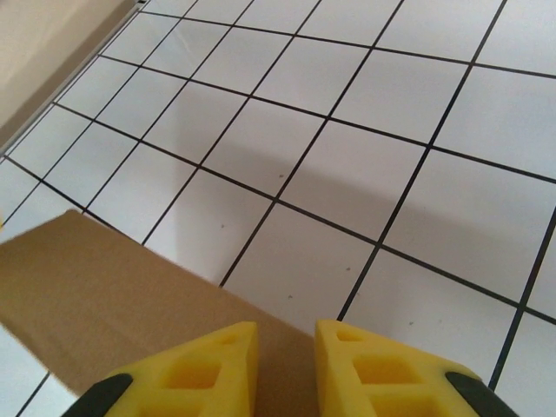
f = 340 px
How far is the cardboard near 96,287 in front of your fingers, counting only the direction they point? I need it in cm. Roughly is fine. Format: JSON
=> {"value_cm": 3}
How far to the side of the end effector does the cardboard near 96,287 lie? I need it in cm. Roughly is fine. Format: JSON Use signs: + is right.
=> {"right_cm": -7}
